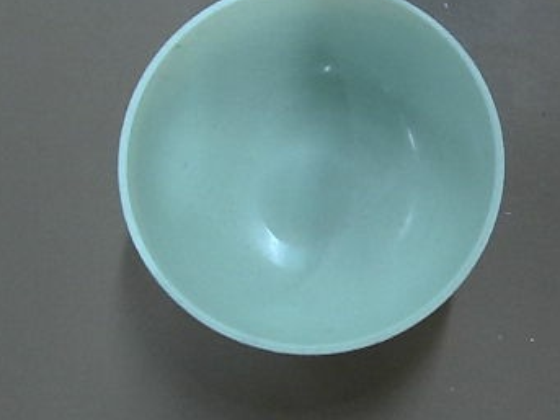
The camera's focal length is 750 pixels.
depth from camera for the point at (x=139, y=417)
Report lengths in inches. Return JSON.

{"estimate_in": 12.2}

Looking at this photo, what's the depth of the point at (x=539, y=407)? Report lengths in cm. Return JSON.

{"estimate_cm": 29.7}

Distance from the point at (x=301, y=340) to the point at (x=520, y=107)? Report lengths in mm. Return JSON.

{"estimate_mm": 143}

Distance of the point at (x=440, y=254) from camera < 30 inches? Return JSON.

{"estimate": true}

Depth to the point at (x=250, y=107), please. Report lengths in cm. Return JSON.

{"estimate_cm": 31.3}

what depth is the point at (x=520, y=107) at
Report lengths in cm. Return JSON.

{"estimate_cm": 31.7}

